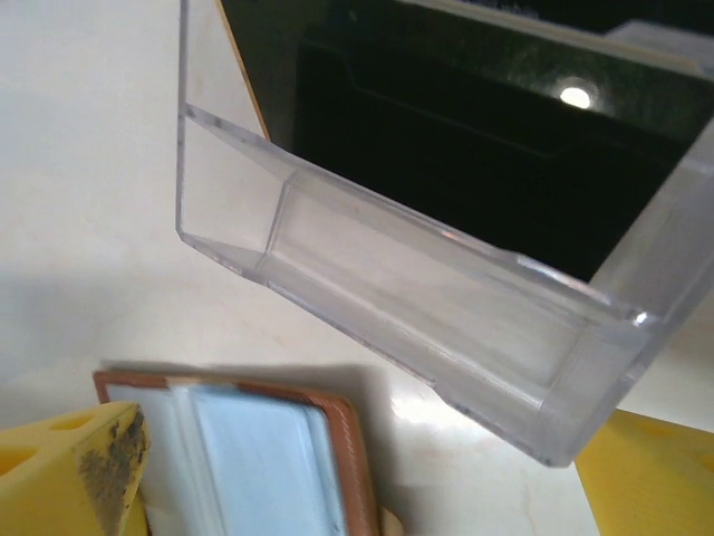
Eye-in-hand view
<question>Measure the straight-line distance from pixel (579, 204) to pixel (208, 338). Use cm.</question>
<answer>14.7</answer>
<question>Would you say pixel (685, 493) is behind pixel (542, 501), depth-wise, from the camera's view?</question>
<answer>nope</answer>
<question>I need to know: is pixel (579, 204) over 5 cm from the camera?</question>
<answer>yep</answer>
